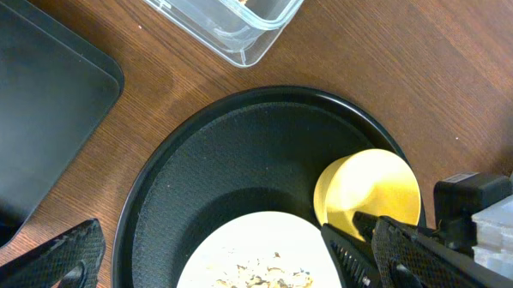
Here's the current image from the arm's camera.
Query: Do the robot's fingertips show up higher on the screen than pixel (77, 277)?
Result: Yes.
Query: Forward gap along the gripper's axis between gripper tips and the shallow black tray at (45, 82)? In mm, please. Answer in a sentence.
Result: Along where the gripper points, the separation between its tips and the shallow black tray at (45, 82) is 183 millimeters.
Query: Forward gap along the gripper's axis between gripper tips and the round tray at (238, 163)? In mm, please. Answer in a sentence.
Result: Along where the gripper points, the separation between its tips and the round tray at (238, 163) is 191 millimeters.
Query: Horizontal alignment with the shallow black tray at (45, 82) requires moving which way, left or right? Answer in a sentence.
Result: To grasp the shallow black tray at (45, 82), the jaws have to slide left.
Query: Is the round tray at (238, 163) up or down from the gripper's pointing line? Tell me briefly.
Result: It's down in the gripper's frame.
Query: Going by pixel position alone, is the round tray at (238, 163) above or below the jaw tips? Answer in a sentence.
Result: In the image, the round tray at (238, 163) is above the jaw tips.
